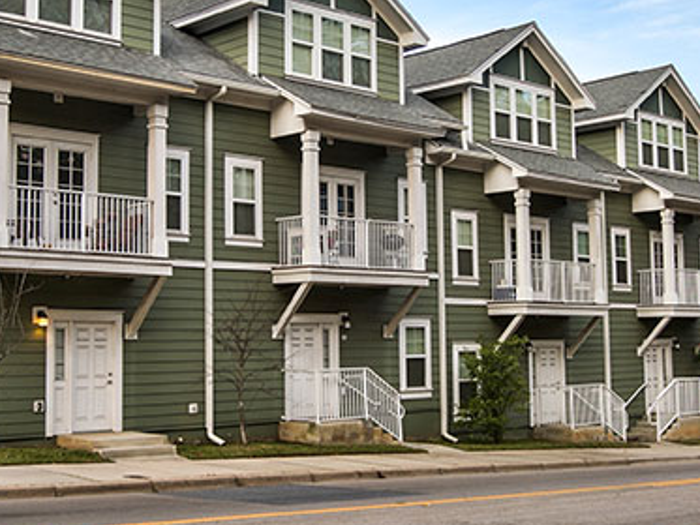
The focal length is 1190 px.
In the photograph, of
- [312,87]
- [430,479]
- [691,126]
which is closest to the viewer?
[430,479]

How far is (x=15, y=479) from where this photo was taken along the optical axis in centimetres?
1578

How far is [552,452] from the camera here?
25.7 m

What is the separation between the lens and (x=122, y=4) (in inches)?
881

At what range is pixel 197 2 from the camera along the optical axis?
26.9m

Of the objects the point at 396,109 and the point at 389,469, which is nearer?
the point at 389,469

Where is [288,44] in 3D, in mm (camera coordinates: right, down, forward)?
(-1342, -4737, 25455)

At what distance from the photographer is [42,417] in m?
20.7

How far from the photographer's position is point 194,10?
26.0 meters

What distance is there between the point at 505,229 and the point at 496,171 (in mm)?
1782

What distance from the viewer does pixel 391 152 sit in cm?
2744

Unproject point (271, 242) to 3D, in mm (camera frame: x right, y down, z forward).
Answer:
(-1641, -416, 24586)

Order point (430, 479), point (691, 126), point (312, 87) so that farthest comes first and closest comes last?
point (691, 126) > point (312, 87) > point (430, 479)

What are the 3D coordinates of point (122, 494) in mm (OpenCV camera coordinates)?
(-2996, 3047, 15688)

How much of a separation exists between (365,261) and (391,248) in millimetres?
1153

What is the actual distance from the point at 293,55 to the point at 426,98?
6331mm

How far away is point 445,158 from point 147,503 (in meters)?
16.0

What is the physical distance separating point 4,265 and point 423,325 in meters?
12.0

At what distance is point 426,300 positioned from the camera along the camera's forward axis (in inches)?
1116

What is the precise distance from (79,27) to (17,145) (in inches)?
102

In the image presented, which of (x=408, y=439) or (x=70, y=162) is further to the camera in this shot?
(x=408, y=439)

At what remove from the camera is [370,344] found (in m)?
26.8
